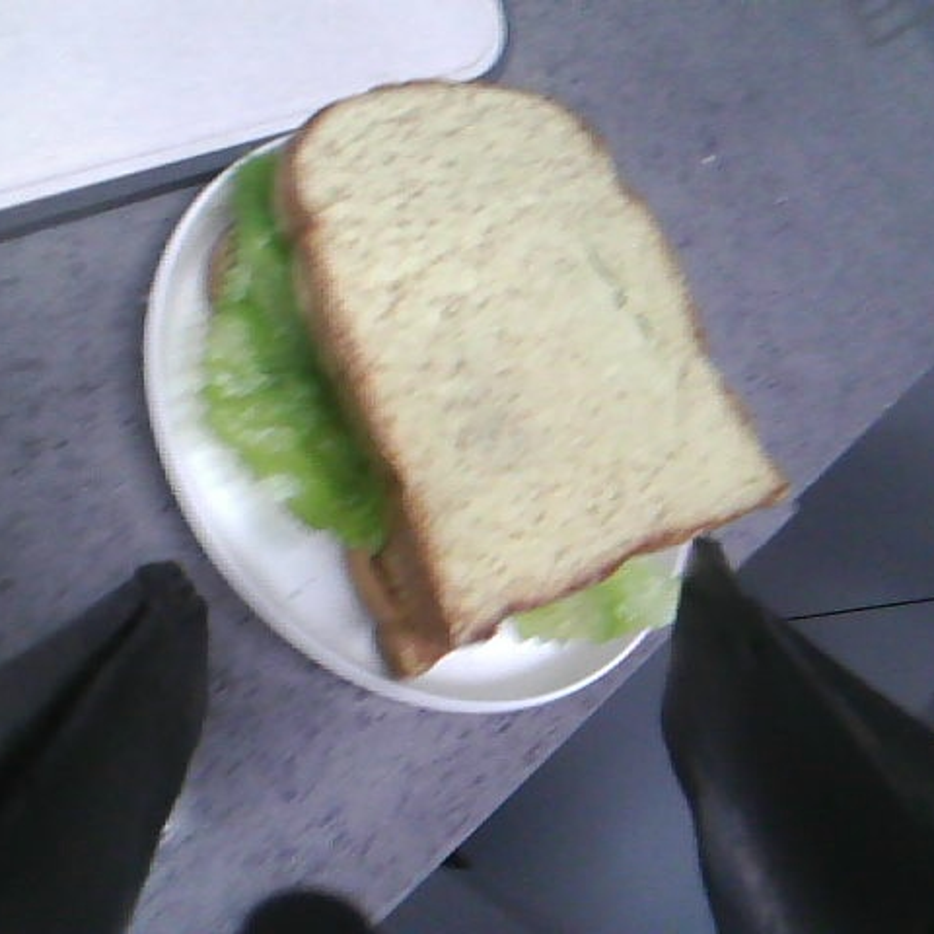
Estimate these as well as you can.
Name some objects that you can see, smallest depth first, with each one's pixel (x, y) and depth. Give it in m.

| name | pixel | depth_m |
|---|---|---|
| sandwich | [448, 333] | 0.233 |
| white plate | [292, 574] | 0.254 |

